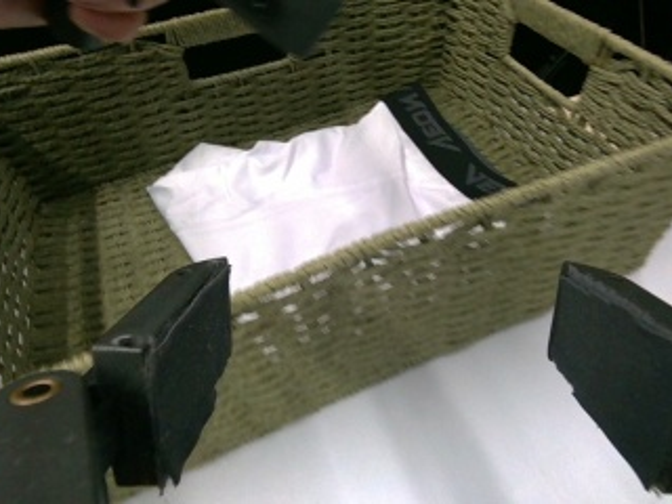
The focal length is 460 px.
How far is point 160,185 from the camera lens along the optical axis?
0.356 metres

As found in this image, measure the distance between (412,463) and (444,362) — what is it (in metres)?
0.059

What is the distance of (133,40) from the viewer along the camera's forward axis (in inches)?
12.42

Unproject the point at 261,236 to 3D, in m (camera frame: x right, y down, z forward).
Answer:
(-0.052, -0.011, 0.323)

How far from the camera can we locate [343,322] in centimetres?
19.7

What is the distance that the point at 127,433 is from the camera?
0.067 metres

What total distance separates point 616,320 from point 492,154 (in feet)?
1.050

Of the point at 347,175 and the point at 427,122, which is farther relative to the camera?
the point at 427,122

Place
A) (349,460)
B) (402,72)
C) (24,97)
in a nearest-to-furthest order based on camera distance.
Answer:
(349,460), (24,97), (402,72)

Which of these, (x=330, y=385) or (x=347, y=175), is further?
(x=347, y=175)

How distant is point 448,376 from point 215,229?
18.9 centimetres

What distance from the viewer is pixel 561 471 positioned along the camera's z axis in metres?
0.221

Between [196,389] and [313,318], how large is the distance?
0.352ft

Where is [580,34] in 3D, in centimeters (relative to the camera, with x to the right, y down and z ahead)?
(14.7, -13.1, 26.9)

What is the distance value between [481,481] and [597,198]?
14.6cm

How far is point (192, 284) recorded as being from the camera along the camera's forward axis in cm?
8.4

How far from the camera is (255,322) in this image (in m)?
0.172

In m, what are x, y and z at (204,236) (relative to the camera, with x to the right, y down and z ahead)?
(-0.094, -0.011, 0.329)

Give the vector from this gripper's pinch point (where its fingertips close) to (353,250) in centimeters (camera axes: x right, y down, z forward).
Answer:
(-0.5, -0.7, 5.7)

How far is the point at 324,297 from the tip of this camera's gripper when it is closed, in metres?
0.069

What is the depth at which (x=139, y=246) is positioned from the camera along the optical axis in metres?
0.336

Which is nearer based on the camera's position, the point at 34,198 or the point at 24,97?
the point at 24,97

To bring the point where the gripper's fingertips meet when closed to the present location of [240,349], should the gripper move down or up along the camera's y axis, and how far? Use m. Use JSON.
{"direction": "down", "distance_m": 0.032}

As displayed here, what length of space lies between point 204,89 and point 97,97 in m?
0.076

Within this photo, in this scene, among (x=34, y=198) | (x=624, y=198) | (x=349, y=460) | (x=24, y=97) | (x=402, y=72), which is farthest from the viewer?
(x=402, y=72)

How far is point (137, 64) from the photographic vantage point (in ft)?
1.070

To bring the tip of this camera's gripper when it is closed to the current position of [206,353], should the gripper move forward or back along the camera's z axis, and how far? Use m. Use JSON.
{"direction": "back", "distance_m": 0.029}
